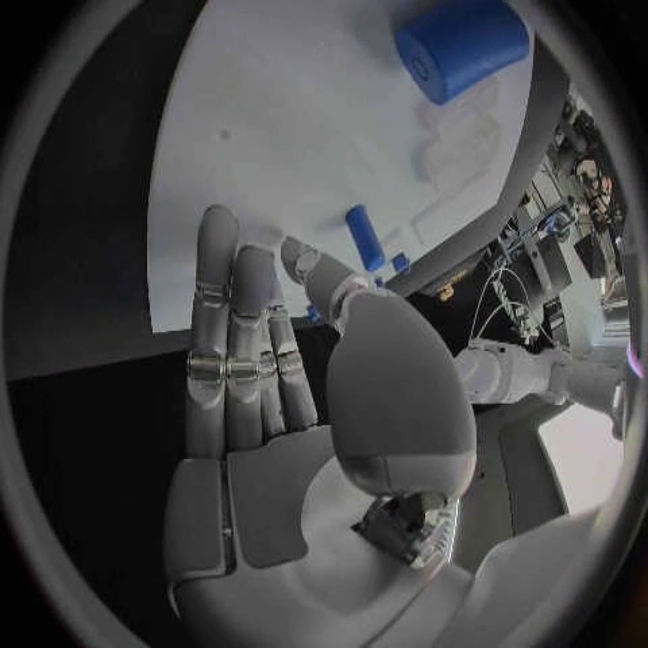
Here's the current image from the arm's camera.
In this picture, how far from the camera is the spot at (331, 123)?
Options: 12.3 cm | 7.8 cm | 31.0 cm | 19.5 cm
7.8 cm
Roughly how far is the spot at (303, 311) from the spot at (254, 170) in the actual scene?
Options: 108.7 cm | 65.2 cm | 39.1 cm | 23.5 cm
23.5 cm
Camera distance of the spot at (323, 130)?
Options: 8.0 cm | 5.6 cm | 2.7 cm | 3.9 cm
8.0 cm
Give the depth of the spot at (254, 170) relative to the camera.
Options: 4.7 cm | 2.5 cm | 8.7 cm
8.7 cm
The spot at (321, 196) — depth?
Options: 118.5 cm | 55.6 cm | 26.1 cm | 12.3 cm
12.3 cm
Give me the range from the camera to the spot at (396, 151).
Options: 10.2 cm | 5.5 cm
10.2 cm
